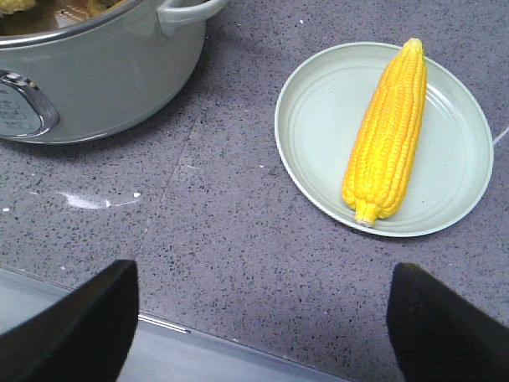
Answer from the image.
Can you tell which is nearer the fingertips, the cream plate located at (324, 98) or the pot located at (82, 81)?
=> the pot
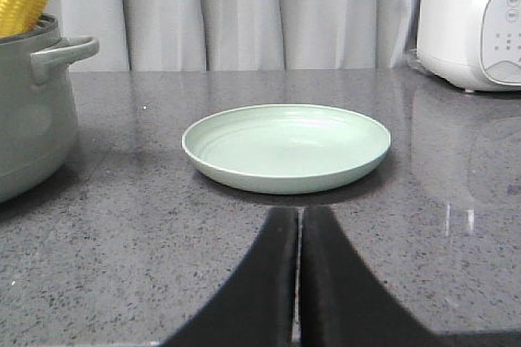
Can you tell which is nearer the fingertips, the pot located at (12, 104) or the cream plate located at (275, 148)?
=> the pot
